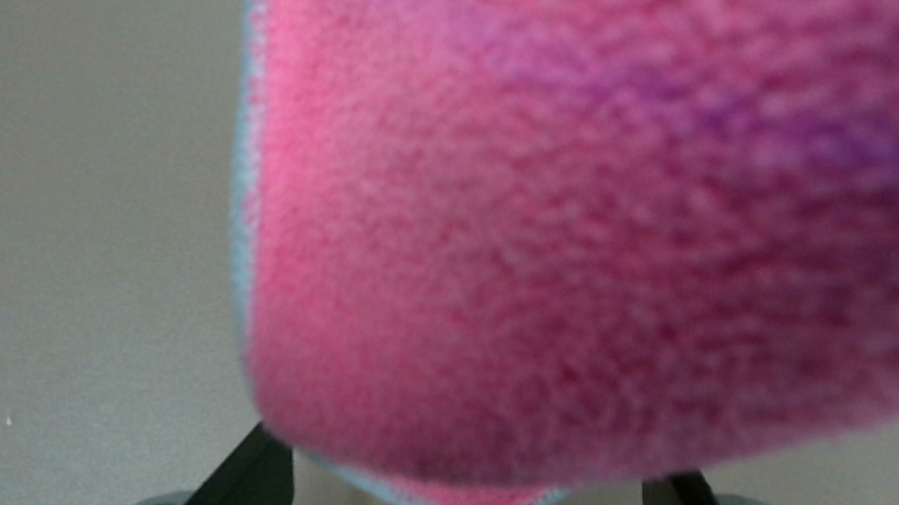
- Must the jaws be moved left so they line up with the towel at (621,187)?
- no
